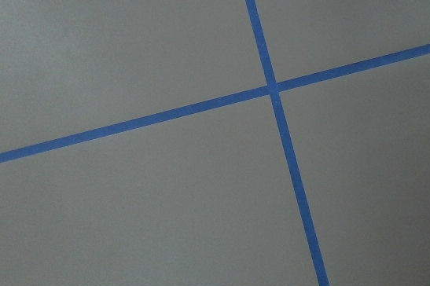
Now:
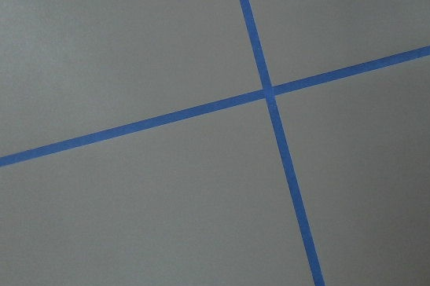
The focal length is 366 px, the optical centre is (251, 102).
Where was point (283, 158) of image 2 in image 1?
[287, 155]
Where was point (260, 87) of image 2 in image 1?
[265, 83]
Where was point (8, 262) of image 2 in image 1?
[9, 259]
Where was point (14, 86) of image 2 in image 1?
[16, 81]
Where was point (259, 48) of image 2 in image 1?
[264, 44]
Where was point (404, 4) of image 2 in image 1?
[410, 0]
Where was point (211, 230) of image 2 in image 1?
[214, 227]
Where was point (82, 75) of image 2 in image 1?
[85, 70]
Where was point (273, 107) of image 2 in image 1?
[278, 103]
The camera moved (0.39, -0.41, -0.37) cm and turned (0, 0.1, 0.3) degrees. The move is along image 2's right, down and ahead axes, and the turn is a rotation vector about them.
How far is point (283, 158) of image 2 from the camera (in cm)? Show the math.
Match in image 1: (287, 155)
Lens distortion: small
Corrected for the turn = (287, 155) rotated by (0, -0.1, -0.3) degrees = (287, 155)
Shift in x = 287 - 283 = 4 px, too small to triangulate
Depth ~ 38.1 cm
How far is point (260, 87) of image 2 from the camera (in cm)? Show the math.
Match in image 1: (265, 83)
Lens distortion: small
Corrected for the turn = (265, 83) rotated by (0, -0.1, -0.3) degrees = (264, 83)
Shift in x = 264 - 260 = 4 px, too small to triangulate
Depth ~ 38.7 cm
